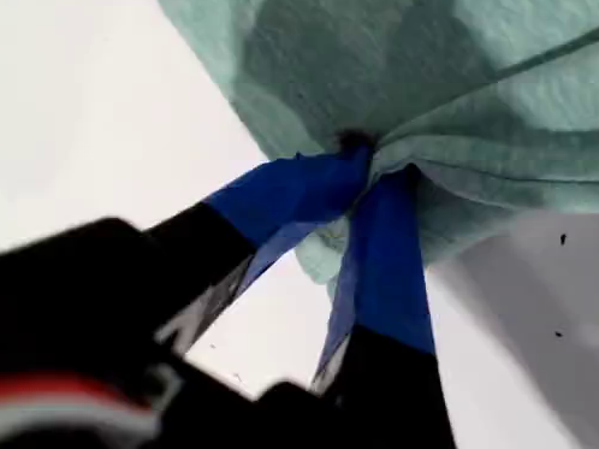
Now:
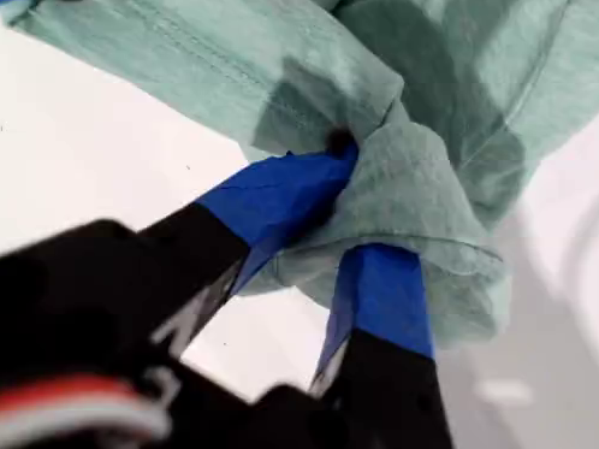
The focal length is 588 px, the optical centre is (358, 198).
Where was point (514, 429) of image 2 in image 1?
out of view
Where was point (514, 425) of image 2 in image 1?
out of view
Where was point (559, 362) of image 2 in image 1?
out of view
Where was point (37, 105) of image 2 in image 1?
out of view
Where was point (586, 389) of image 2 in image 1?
out of view
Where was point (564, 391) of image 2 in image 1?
out of view
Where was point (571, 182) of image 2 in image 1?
out of view
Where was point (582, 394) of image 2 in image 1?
out of view
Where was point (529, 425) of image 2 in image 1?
out of view
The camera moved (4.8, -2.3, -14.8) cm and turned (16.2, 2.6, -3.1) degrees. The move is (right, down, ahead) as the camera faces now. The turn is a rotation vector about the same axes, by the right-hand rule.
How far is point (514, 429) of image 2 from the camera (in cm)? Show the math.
Same point in image 1: out of view, so can't triangulate
Depth by eye ≈ 25.2 cm
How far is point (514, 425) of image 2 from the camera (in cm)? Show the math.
Same point in image 1: out of view, so can't triangulate
Depth by eye ≈ 25.2 cm
